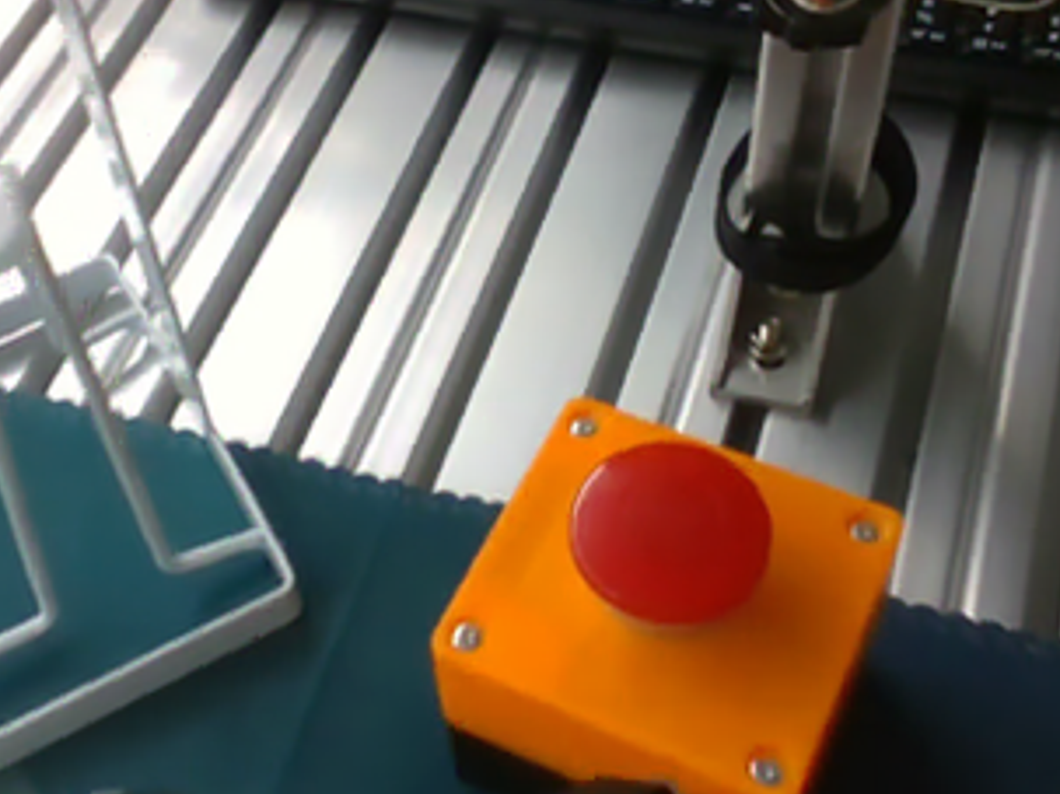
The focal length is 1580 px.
How much distance lies between the red button near column 666, row 515 and the orange box near column 697, row 704, point to point? No need to be exact.
Answer:
It comes to 0.04 m.
From this vantage point, how far off is the red button near column 666, row 515? No need to be exact.
Answer:
0.31 m from the camera.
width of the red button near column 666, row 515? No need to be exact.
Answer:
0.04 m
depth from camera for the orange box
No need to be exact.
Answer:
The camera is 0.31 m from the orange box.
